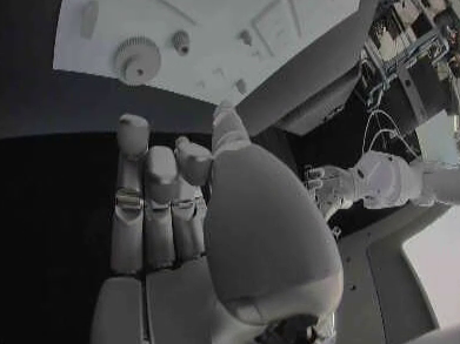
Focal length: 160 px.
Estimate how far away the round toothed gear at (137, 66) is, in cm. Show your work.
Real size ≈ 4.9 cm
Opposite edges: (137, 36), (137, 85)
Size in pixels = 85 - 36 = 49 px
Distance = focal length · real size / size in pixels = 160 · 4.9 / 49 = 16.0 cm
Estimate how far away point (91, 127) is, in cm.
21.5
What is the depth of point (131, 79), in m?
0.165
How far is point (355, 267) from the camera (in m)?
1.789
